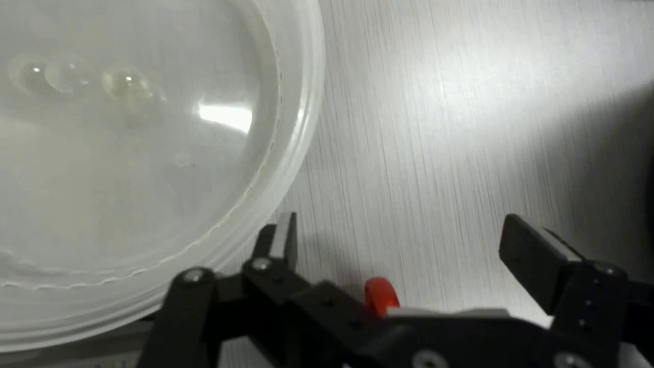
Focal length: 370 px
Please determine whether the spot at (390, 223) is closer to the camera than the spot at (356, 308).
=> no
Please estimate how far the spot at (554, 131) lies from the spot at (409, 47).
=> 11.7 centimetres
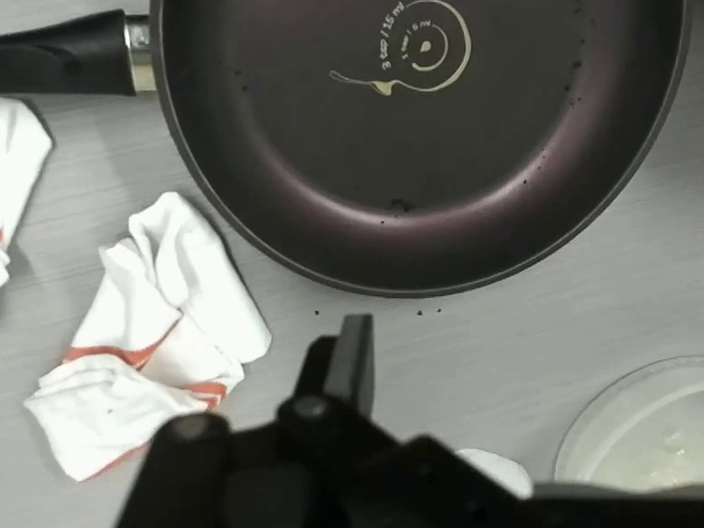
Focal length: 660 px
Please determine whether the spot at (690, 438) is closer to the camera than the spot at (262, 261).
=> no
Please estimate how far the spot at (486, 41) lies from the spot at (340, 172).
=> 12.9 centimetres
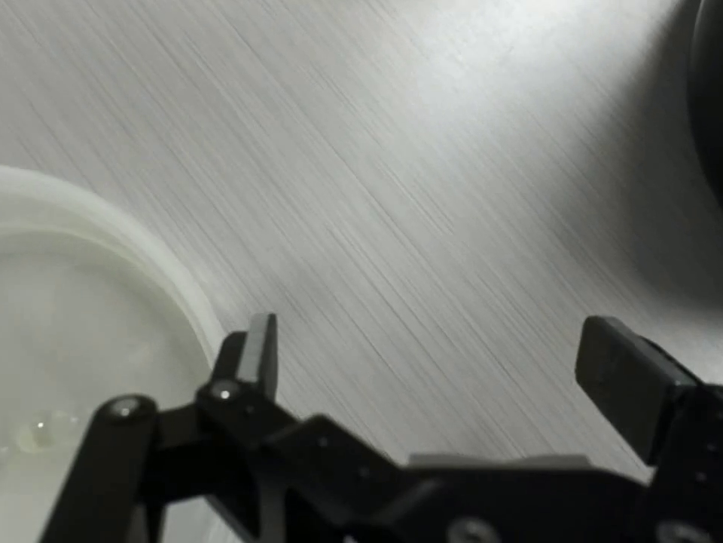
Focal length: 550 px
Please estimate how far the spot at (717, 188) lies from the spot at (620, 228).
=> 4.1 centimetres
